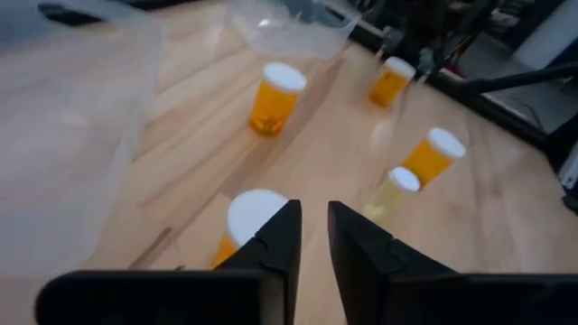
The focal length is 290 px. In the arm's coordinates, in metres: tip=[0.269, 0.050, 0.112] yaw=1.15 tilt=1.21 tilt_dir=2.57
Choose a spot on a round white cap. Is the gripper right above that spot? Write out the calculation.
Round white cap: at (257, 203)
Going straight down, the gripper lands: below the picture
Error right in the picture ≈ -0.012 m
Error up in the picture ≈ 0.044 m
Picture right, in the arm's axes = (cos(yaw), sin(yaw)) = (cos(1.15), sin(1.15)) = (0.408, 0.913)
Picture up, in the arm's axes = (-sin(yaw), cos(yaw)) = (-0.913, 0.408)
Move = error right × picture right + error up × picture up = -0.012 × (0.408, 0.913) + 0.044 × (-0.913, 0.408) = (-0.045, 0.007) m
Target = tip + move = (0.269, 0.050) + (-0.045, 0.007) = (0.224, 0.057) m
Distance to move = √((-0.045)² + 0.007²) = 0.046 m
Lined up (within 0.02 m)? 0.046 ≥ 0.02, so no
